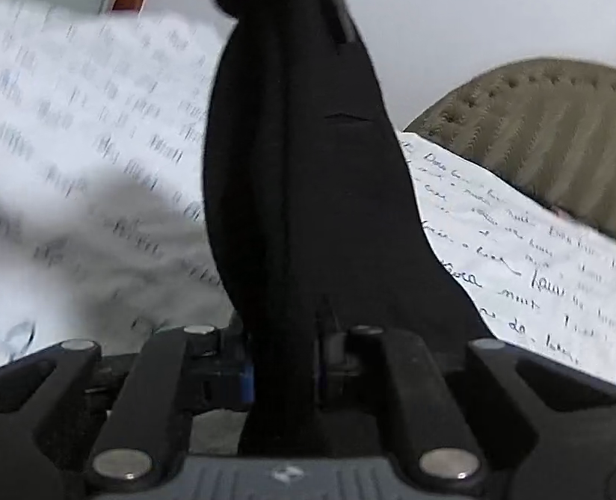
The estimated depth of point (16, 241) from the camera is 26 cm.
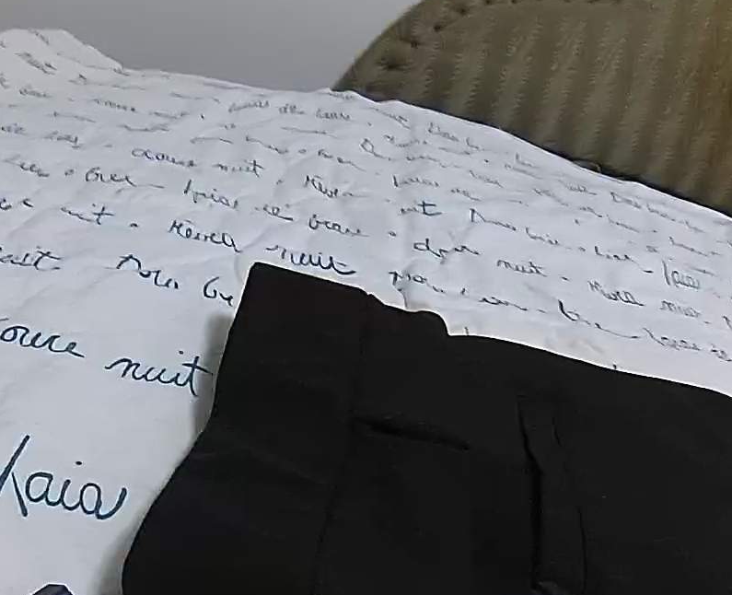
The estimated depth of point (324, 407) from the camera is 19 cm.
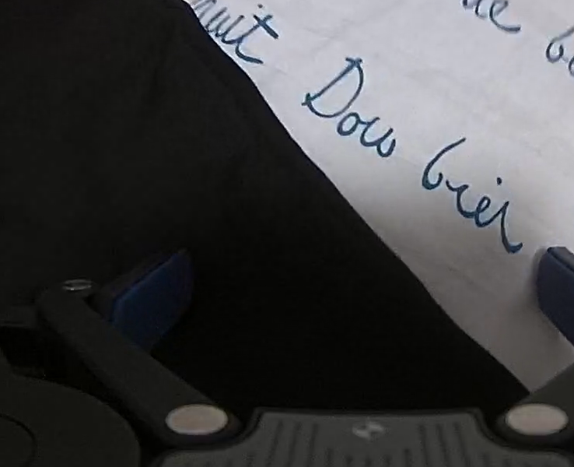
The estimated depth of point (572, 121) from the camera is 15 cm.
